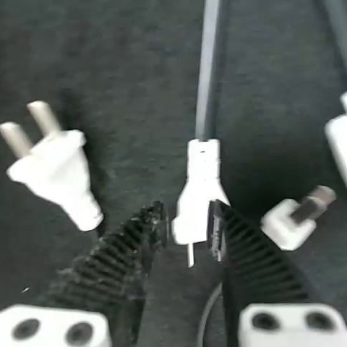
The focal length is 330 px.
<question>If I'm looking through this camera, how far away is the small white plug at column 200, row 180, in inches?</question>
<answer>Approx. 4.7in.</answer>
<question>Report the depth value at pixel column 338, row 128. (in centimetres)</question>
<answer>Approx. 10.0cm.</answer>
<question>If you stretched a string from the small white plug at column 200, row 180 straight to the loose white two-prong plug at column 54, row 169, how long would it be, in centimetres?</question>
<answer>Approx. 5.1cm.</answer>
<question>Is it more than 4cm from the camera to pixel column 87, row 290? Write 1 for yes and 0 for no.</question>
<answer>1</answer>
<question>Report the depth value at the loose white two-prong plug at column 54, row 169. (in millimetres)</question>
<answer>Approx. 114mm.</answer>
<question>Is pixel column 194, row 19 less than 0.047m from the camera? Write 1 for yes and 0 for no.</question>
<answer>0</answer>
